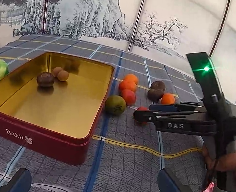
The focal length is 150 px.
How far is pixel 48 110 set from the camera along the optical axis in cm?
23.7

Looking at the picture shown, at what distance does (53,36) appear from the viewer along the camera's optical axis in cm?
67.0

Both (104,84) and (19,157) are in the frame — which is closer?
(19,157)

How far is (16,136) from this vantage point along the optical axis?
0.16 m

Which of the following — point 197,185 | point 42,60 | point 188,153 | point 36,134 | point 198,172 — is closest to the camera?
point 36,134

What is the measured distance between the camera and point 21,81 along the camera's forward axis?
26.2cm

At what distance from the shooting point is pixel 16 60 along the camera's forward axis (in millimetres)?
370

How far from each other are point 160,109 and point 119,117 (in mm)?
79

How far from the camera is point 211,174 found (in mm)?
180

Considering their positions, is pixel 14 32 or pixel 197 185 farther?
pixel 14 32

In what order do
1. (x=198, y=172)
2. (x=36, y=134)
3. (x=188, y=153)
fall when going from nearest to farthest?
(x=36, y=134), (x=198, y=172), (x=188, y=153)

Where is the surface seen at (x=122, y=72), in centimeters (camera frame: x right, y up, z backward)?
(1.6, 7.2, -46.2)

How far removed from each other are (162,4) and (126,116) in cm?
72.5

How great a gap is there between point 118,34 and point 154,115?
2.233 feet

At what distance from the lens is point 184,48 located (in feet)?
2.67

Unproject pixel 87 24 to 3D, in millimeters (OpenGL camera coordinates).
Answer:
(-148, 391, -742)

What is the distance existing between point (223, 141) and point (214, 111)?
1.55 inches

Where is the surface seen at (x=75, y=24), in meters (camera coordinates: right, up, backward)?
(-0.211, 0.396, -0.732)

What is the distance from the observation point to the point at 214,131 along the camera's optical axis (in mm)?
152

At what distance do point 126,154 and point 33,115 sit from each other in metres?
0.16

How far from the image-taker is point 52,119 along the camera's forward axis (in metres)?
0.22

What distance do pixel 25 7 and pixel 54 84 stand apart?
67.5 cm

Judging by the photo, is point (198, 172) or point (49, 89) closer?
point (198, 172)
